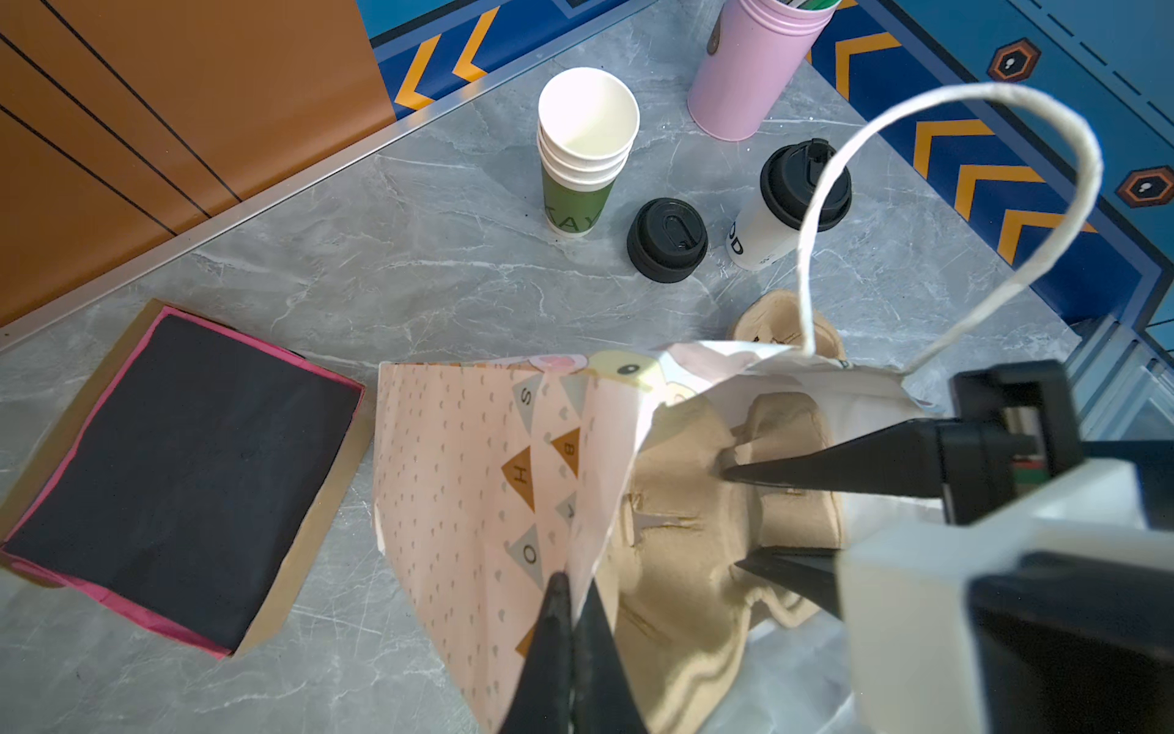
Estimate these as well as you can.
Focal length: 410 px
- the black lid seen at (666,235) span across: 86 mm
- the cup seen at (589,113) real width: 79 mm
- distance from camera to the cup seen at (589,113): 367 mm
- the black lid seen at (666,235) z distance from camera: 455 mm
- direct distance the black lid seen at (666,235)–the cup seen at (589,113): 147 mm
